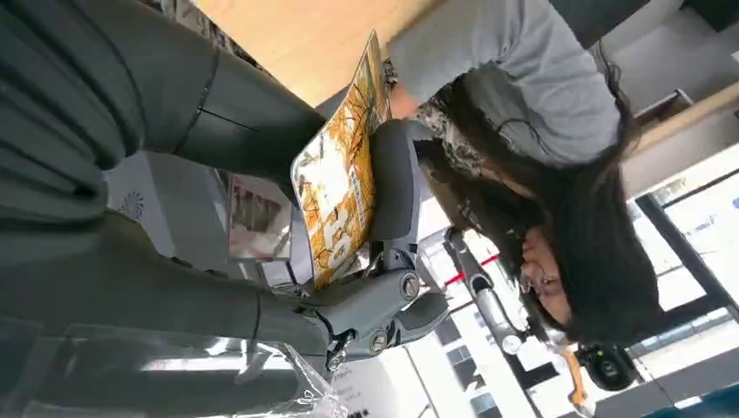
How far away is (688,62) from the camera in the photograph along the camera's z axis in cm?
248.6

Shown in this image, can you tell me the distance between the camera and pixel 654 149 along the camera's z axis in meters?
2.34

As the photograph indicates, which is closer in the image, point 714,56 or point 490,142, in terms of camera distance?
point 490,142

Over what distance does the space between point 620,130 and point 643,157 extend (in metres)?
2.23

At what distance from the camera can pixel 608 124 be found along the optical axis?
22.00 inches

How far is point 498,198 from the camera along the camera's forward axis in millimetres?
786

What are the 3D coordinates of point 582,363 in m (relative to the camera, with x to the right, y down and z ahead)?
(0.931, 0.667, 1.638)

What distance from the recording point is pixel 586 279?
60.7cm

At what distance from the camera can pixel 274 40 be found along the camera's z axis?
450 mm

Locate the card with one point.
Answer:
(335, 187)

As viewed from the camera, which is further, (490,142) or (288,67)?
(490,142)

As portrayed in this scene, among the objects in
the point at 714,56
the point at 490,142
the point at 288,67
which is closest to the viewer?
the point at 288,67

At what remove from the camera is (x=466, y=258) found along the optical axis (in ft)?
5.84

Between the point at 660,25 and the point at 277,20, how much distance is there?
318.3 centimetres

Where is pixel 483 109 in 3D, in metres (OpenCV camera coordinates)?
(0.194, -0.176, 0.647)

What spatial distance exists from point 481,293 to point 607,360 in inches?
23.20

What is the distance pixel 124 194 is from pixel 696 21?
3413mm

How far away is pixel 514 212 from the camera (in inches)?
30.12
